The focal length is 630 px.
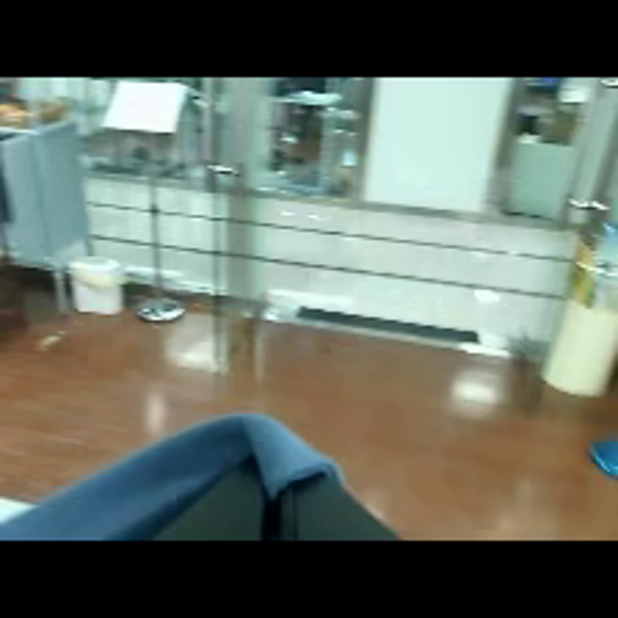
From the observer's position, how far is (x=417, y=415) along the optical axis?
121.9cm

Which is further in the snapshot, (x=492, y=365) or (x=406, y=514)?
(x=492, y=365)

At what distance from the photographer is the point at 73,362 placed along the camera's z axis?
1.333 meters

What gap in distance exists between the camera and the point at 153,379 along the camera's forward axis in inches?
50.76

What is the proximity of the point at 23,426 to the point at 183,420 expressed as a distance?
0.946 feet

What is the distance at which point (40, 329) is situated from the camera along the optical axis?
144.5cm

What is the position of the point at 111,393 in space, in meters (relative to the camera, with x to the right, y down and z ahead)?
(-0.308, 0.098, 1.244)

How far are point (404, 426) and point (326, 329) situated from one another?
37.7 cm

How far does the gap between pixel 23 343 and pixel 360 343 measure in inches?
29.47

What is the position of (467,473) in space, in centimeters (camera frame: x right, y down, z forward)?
(34.2, 22.3, 108.5)

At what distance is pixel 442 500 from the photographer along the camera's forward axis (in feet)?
3.358

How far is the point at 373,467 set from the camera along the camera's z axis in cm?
108.6

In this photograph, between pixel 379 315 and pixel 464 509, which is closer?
pixel 464 509

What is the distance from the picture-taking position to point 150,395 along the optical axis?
4.075 feet

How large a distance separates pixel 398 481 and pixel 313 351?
42.5 centimetres

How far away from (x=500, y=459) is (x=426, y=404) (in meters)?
0.185

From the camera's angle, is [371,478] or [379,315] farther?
[379,315]

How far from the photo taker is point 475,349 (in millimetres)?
1434

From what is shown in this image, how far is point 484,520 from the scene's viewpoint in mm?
992

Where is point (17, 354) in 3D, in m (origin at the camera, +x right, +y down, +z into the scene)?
(-0.534, 0.024, 1.350)

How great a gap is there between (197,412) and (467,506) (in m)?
0.509
